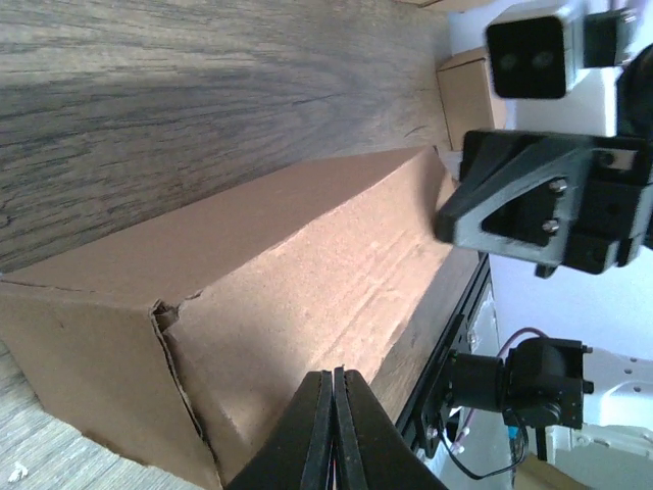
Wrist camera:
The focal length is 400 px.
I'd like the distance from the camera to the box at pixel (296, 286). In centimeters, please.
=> roughly 10.5 centimeters
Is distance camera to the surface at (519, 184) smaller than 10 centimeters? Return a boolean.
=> false
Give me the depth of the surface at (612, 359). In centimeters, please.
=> roughly 40.1 centimeters
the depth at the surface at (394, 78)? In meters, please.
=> roughly 0.404 meters
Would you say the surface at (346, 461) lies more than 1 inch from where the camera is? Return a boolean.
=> true
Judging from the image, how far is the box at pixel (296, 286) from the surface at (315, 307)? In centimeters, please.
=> roughly 1.0 centimeters
